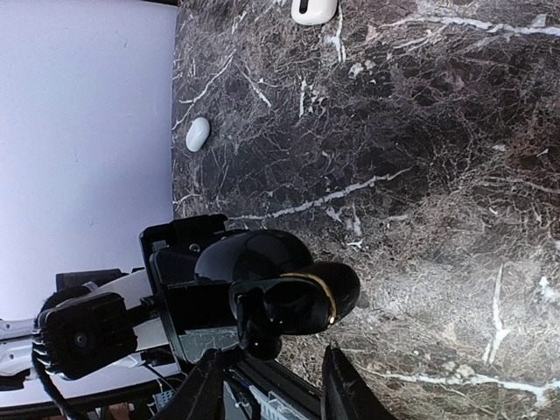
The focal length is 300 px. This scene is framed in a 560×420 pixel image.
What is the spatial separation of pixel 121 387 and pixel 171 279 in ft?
2.330

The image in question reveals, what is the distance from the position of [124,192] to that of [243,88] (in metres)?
0.399

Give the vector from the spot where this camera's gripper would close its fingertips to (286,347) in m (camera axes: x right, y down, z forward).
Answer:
(0.018, 0.116, 0.249)

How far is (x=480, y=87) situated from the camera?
0.151m

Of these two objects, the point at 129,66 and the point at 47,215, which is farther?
the point at 129,66

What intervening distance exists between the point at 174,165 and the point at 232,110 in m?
0.264

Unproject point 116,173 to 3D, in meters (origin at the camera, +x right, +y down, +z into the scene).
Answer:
(-0.345, -0.083, 0.605)

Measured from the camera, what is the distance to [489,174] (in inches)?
6.12

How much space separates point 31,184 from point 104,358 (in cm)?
58.0

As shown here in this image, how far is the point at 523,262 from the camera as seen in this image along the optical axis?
13.8cm

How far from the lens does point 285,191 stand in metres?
0.322

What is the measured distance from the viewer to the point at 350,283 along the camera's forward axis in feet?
0.330

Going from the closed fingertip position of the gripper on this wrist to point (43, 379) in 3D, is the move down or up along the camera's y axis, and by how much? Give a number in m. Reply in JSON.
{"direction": "down", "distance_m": 0.032}

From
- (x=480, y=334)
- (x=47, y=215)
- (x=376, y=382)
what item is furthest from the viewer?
(x=47, y=215)

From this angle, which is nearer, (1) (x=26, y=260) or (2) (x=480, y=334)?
(2) (x=480, y=334)

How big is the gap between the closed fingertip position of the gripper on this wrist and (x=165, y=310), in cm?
9.1

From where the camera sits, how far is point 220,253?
0.103 meters

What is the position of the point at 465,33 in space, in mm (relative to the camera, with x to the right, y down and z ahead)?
(133, -121, 150)

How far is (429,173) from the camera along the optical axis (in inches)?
7.55

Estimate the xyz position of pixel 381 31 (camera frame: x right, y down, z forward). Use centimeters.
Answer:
(9.0, -14.7, 20.5)

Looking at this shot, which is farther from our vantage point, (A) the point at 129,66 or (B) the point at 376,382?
(A) the point at 129,66

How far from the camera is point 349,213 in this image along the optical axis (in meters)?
0.254

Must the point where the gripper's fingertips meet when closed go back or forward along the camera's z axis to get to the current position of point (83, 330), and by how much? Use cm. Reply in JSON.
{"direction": "forward", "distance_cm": 2.3}

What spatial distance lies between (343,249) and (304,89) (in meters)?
0.161

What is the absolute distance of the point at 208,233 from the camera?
0.647 feet

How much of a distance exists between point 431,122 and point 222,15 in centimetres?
39.2

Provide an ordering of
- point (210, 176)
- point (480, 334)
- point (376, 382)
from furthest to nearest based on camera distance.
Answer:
point (210, 176)
point (376, 382)
point (480, 334)
